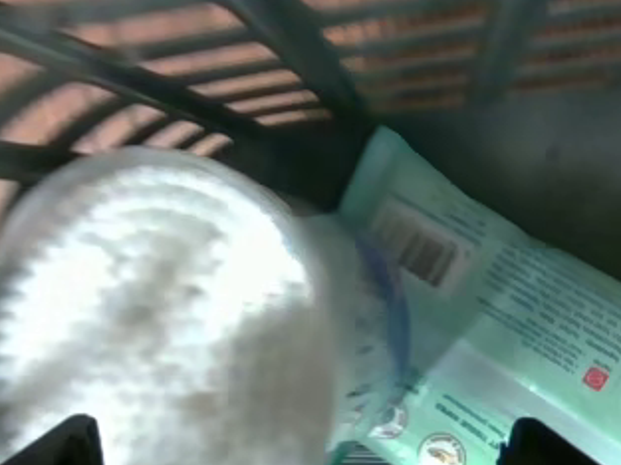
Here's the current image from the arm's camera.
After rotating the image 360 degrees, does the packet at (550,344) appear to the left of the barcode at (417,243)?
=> no
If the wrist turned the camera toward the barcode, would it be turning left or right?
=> right
